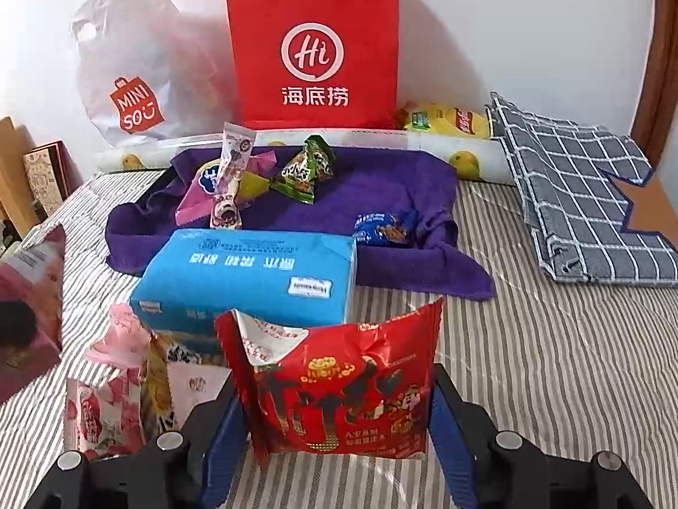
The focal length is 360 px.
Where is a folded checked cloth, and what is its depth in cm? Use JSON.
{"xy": [590, 201], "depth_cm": 34.7}
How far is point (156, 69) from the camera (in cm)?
39.8
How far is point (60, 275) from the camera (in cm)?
13.7
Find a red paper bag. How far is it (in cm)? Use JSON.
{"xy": [315, 48], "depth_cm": 39.8}
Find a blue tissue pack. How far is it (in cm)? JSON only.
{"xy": [251, 271], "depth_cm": 23.5}
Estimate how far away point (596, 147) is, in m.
0.407
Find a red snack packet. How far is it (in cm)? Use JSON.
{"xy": [344, 388], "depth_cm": 8.8}
